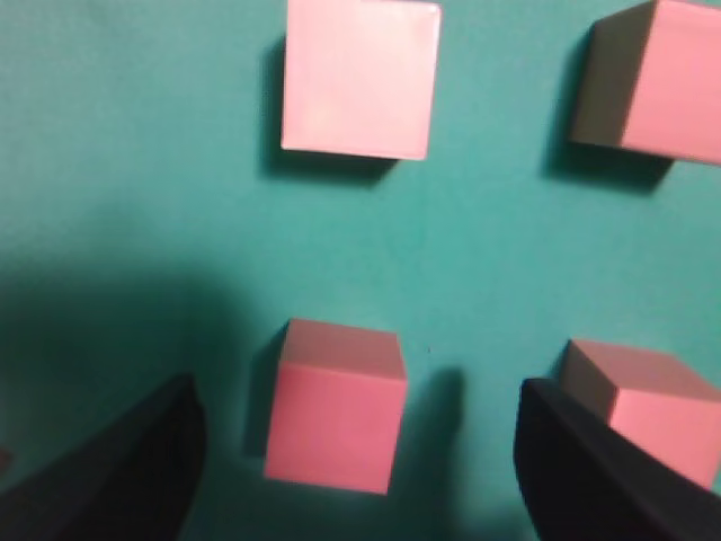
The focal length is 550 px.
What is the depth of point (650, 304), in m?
0.157
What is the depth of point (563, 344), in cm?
15.9
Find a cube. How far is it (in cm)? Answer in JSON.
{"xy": [341, 383], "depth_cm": 12.9}
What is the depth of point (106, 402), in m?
0.162
